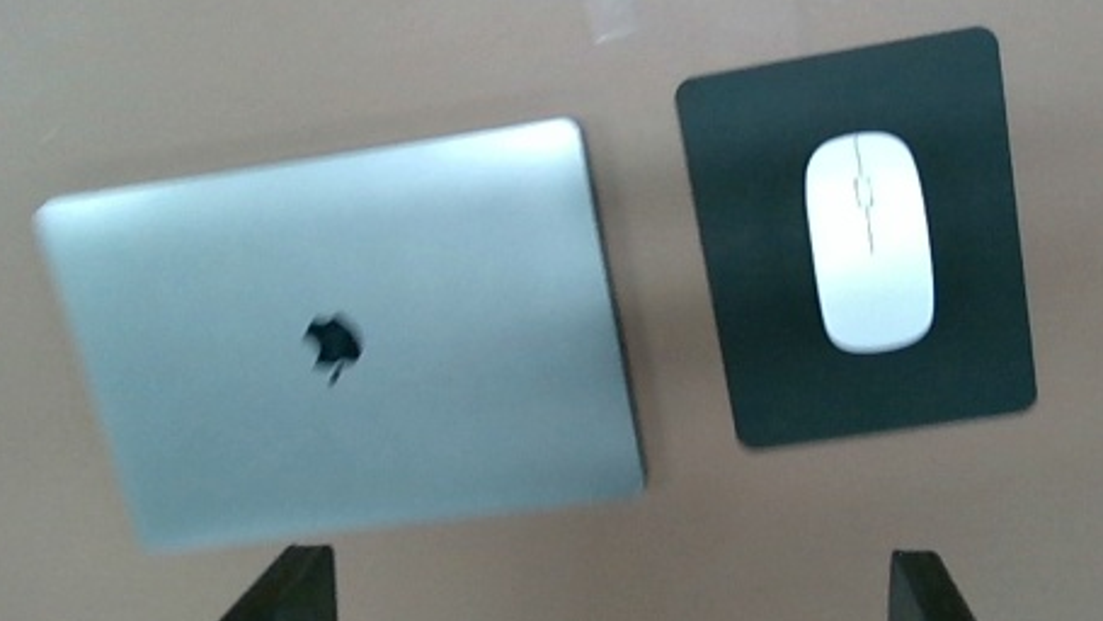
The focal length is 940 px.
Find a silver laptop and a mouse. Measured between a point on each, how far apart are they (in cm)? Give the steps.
Silver laptop: pixel (345, 340), depth ~ 51.0 cm
Mouse: pixel (869, 229), depth ~ 48.0 cm
Offset across the image ~ 28.5 cm
Depth offset = 51.0 - 48.0 = 3.0 cm
Total distance = sqrt(offset across the image**2 + depth offset**2) = sqrt(28.5**2 + 3.0**2) = 28.7 cm
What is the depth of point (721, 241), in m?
0.494
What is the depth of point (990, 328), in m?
0.495
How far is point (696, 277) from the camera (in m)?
0.500
